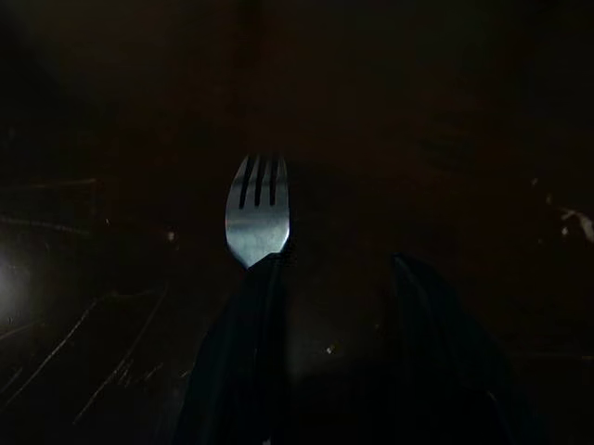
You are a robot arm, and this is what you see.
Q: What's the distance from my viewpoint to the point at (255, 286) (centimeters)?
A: ~8.5 cm
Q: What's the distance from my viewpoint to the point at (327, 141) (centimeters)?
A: ~16.3 cm
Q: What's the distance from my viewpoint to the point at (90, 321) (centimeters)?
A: ~11.9 cm
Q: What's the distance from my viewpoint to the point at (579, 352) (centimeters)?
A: ~12.0 cm
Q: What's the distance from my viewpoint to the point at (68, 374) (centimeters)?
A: ~11.1 cm
